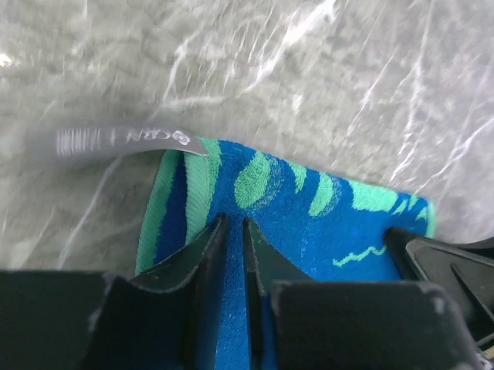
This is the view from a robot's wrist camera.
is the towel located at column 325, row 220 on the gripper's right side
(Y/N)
Y

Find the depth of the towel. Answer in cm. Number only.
19.5

